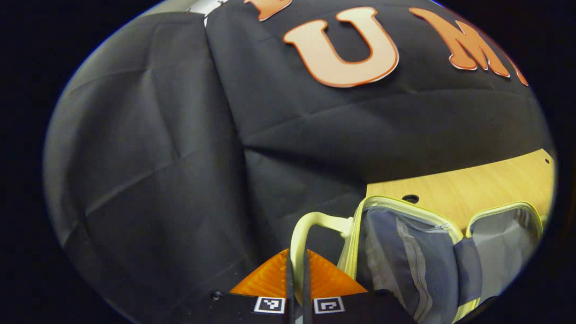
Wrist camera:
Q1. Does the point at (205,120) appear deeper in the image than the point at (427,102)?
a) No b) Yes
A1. b

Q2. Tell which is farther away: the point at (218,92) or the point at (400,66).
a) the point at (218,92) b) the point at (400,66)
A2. a

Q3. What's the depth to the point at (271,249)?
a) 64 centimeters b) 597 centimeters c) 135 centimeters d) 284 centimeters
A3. a

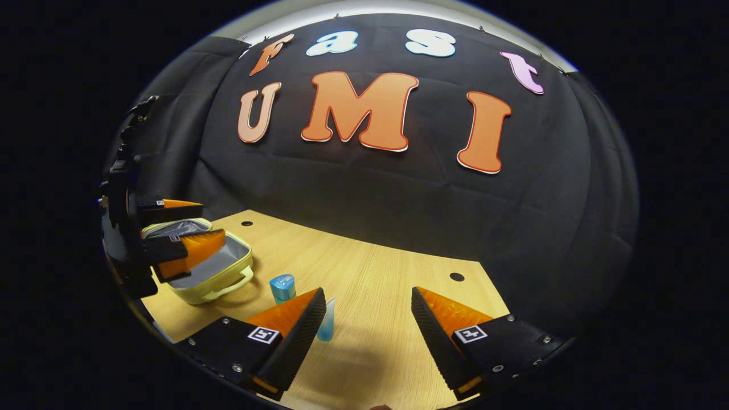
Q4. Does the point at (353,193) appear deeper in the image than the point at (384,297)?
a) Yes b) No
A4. a

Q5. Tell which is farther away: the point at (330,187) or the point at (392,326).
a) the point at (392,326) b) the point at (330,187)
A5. b

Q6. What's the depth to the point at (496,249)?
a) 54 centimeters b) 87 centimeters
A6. a

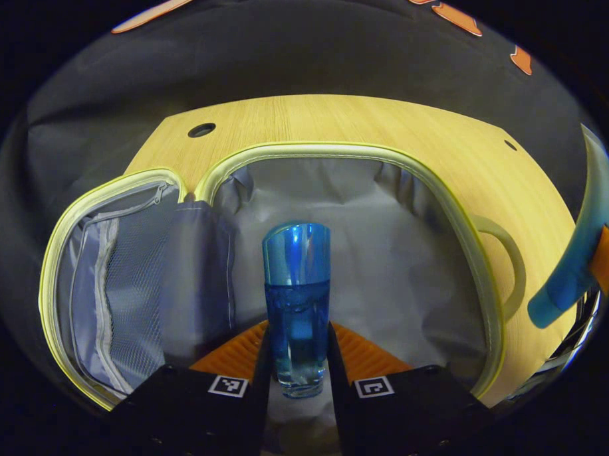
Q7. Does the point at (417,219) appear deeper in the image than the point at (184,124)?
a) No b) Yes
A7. a

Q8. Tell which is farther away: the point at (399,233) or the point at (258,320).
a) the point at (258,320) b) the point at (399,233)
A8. b

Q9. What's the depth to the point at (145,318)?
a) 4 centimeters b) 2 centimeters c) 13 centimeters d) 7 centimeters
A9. c

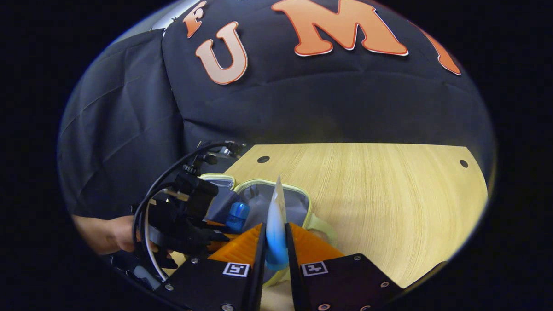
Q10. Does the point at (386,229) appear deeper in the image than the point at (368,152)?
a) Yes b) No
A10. b

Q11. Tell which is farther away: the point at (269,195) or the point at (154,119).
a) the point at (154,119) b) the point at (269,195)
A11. a

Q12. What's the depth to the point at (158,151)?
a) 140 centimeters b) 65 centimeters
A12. b

